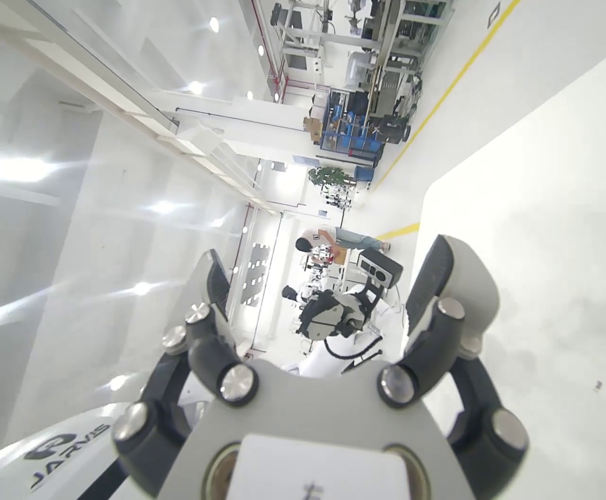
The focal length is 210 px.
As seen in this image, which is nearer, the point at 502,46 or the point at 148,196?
the point at 502,46

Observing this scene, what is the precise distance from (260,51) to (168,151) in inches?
151.14

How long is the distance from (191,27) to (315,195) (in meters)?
4.758

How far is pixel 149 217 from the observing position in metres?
4.520

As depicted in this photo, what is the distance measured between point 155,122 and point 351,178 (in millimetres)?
4502

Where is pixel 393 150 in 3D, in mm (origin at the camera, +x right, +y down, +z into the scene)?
(1435, -1654, 4165)

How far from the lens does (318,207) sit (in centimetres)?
717.7

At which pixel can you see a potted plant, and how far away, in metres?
(328,176), 5.890 metres

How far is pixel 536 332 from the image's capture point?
0.908ft

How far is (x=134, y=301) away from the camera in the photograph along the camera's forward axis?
4261 mm

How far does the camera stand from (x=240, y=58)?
553.0 cm

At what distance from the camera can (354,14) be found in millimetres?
3309

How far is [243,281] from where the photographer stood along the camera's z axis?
7012 millimetres

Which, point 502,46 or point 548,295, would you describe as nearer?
point 548,295

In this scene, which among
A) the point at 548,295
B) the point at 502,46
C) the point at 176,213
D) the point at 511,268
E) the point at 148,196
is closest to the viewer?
the point at 548,295

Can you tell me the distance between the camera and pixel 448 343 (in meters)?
0.064

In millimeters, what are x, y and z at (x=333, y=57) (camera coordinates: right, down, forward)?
(285, -4087, 4886)

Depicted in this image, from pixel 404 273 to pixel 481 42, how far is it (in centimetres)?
227.8
